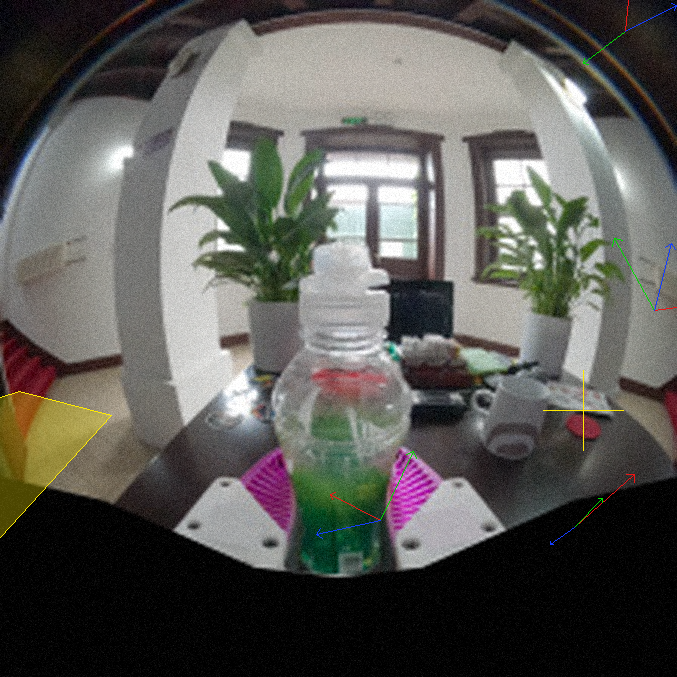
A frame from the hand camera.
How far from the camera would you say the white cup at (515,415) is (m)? 0.27 m
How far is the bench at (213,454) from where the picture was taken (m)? 0.29 m
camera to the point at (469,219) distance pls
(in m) 2.99 m
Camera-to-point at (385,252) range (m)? 3.61 m
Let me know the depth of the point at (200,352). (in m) 1.28 m
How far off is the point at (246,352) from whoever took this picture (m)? 3.27 m
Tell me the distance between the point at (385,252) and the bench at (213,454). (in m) 3.68 m
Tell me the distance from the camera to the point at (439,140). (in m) 2.65 m
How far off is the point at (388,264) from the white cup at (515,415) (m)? 3.58 m
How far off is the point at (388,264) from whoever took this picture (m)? 3.63 m
